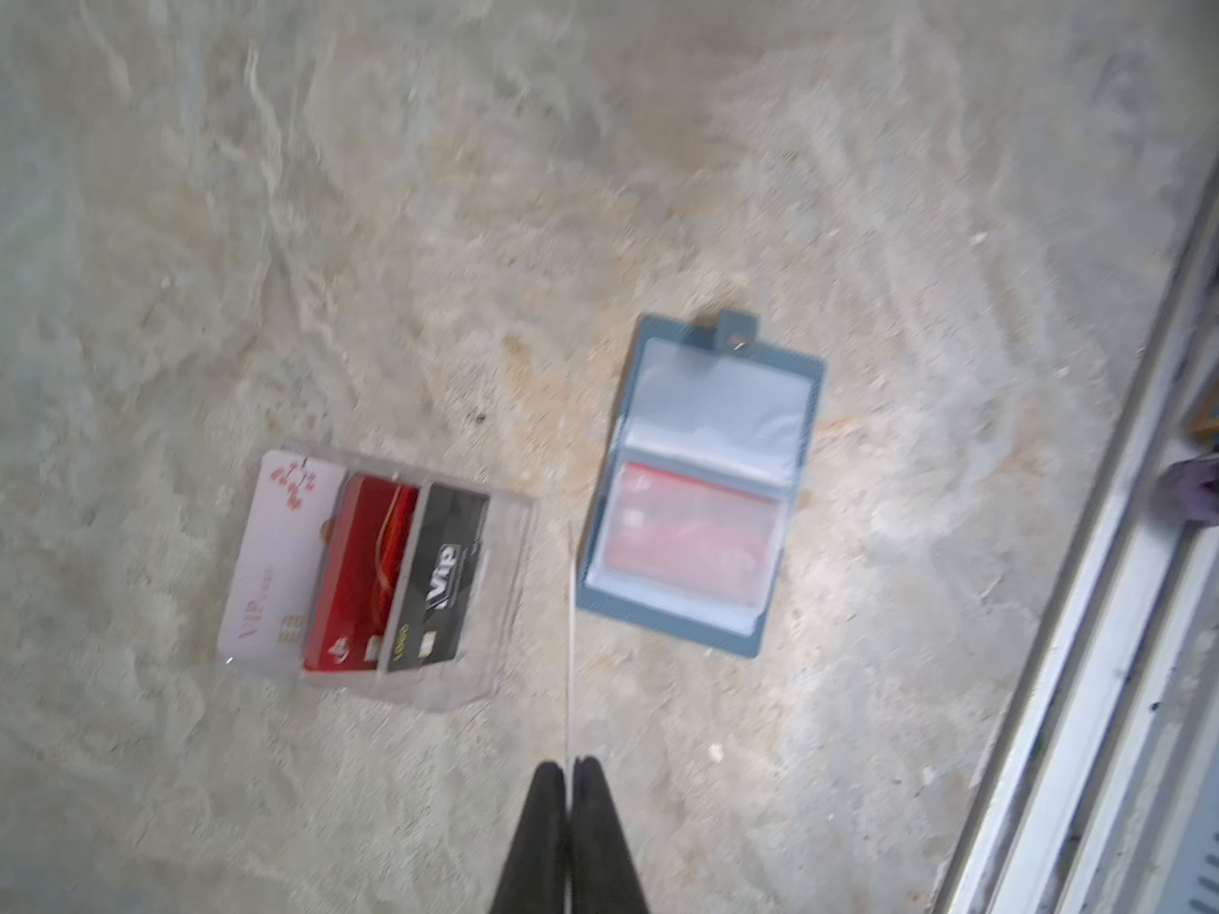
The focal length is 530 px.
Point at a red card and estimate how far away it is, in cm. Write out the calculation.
Pixel: (365, 556)
Edge pixels: (325, 569), (396, 585)
Apparent size = sqrt((396 - 325)^2 + (585 - 569)^2) = 73 px
Actual size: about 3.4 cm
Distance = focal length * actual size / apparent size = 530 * 3.4 / 73 = 24.7 cm
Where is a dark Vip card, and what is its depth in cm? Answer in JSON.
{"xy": [444, 562], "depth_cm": 26.8}
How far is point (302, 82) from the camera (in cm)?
32.7
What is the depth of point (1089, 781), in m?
0.27
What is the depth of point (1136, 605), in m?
0.28
